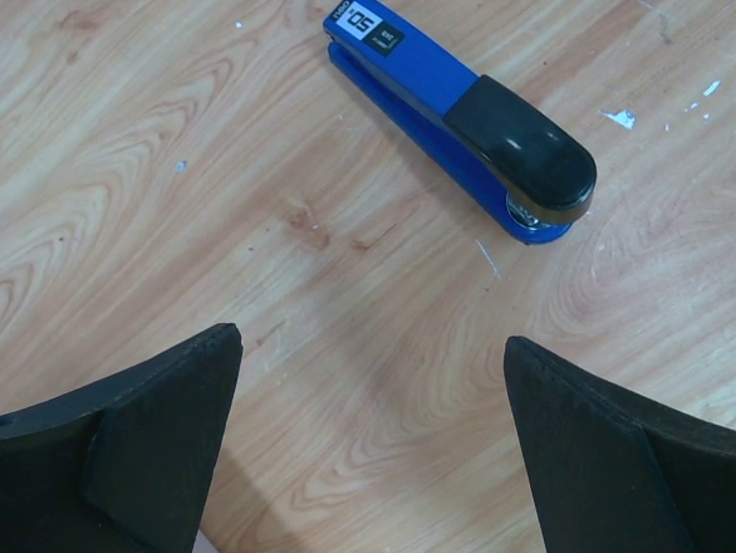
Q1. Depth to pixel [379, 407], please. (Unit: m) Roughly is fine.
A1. 0.26

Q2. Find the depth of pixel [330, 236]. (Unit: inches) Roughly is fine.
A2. 10

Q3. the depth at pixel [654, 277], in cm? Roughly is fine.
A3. 24

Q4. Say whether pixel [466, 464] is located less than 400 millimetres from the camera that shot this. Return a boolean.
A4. true

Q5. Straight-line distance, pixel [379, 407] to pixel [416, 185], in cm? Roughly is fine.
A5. 12

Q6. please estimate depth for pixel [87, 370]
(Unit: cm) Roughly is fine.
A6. 29

